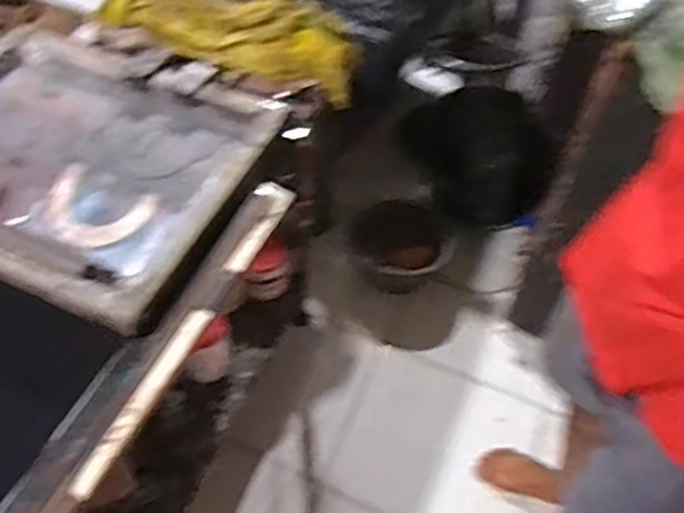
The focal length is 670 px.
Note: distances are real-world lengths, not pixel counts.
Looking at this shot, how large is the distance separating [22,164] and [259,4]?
1.700 feet

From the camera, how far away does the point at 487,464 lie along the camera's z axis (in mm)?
1552

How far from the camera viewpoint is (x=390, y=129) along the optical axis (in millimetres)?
2118

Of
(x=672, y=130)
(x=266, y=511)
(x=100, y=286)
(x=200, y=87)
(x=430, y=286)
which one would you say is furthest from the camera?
(x=430, y=286)

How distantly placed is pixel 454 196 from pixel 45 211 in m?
1.171

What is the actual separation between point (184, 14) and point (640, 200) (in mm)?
874

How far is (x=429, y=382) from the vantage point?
1.715 metres

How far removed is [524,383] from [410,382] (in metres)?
0.267

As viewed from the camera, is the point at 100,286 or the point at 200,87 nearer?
the point at 100,286

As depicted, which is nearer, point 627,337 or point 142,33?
point 627,337

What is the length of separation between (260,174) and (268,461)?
76.3cm

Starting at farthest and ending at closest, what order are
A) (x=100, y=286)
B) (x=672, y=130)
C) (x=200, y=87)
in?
(x=200, y=87) → (x=100, y=286) → (x=672, y=130)

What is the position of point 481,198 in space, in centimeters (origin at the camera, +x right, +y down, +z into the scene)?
(36.8, -16.1, 188.7)

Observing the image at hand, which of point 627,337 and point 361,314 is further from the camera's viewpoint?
point 361,314

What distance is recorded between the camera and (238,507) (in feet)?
4.823

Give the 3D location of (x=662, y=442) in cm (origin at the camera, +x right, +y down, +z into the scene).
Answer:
(37.1, 21.6, 85.4)

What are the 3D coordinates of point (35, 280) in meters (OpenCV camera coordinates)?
(-0.423, 0.033, 0.883)

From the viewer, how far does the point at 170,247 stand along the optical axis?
3.065 feet

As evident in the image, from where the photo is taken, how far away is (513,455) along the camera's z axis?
1.559 m

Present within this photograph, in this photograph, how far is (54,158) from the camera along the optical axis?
3.475 feet

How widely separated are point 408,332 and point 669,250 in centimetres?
108.3

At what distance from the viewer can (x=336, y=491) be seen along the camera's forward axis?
1504 millimetres

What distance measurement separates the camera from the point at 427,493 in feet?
4.959
